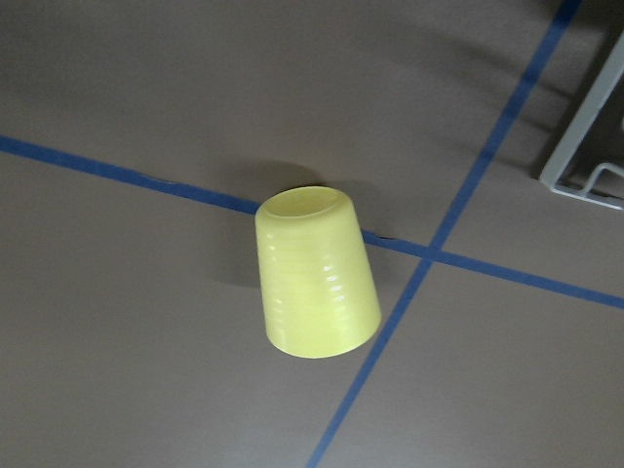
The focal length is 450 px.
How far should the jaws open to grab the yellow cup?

about 0.064m

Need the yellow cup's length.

about 0.100m

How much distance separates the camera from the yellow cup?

about 0.246m

